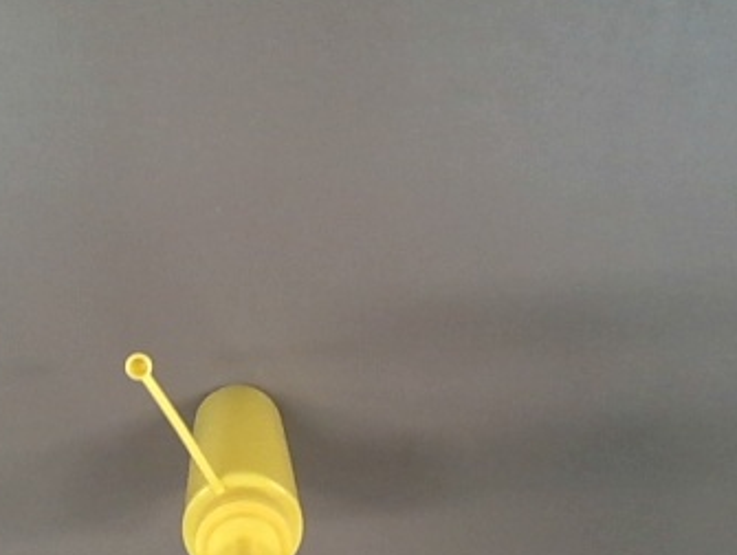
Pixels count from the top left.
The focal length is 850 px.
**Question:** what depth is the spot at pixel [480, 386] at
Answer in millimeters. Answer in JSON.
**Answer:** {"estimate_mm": 474}

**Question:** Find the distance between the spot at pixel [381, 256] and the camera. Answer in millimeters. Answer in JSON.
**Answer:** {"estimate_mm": 456}

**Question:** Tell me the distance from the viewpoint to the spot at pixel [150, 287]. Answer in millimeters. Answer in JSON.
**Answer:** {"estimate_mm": 438}

